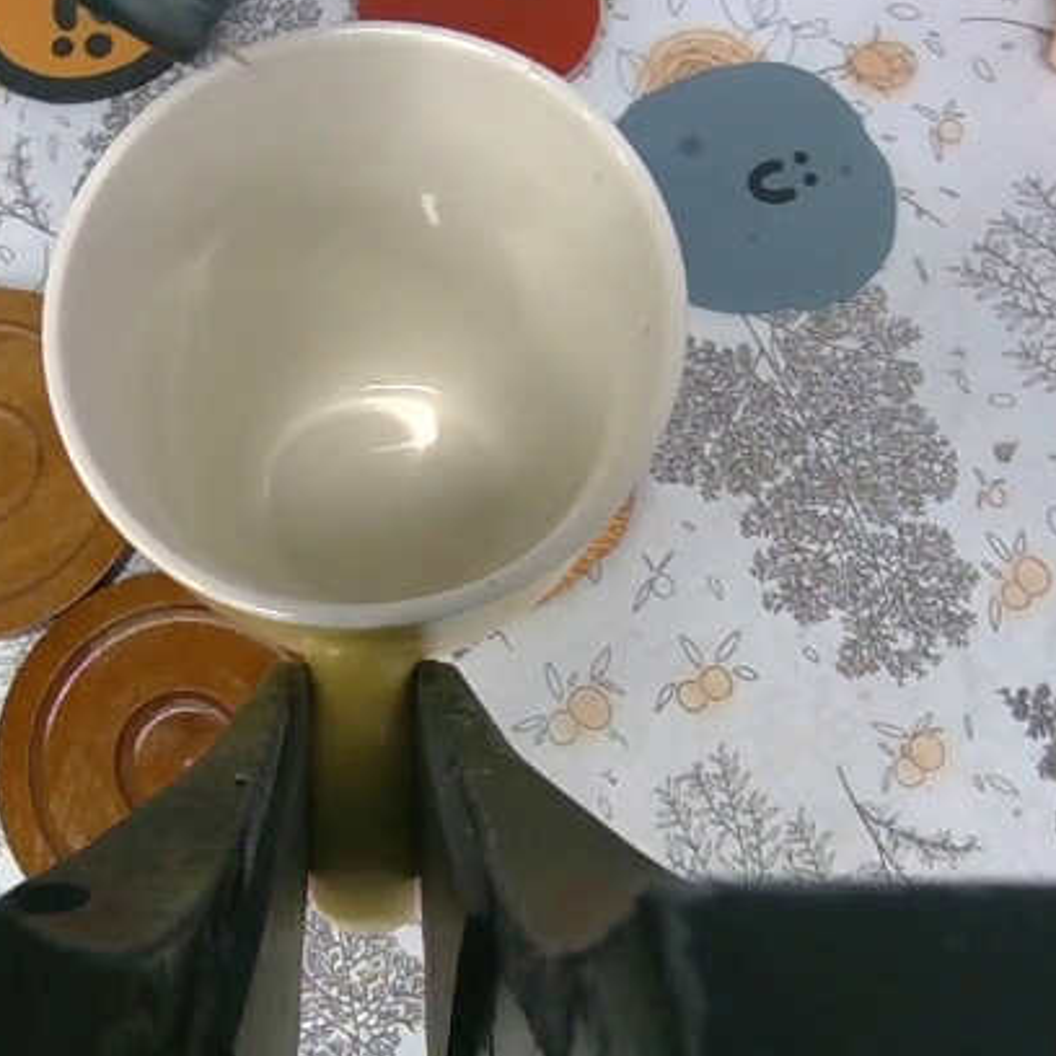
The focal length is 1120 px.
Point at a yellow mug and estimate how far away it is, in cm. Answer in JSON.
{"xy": [363, 330], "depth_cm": 17.6}
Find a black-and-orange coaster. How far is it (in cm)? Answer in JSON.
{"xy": [50, 53], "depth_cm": 36.8}
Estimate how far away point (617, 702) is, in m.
0.323
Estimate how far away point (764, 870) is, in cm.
31.3
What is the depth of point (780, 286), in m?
0.339
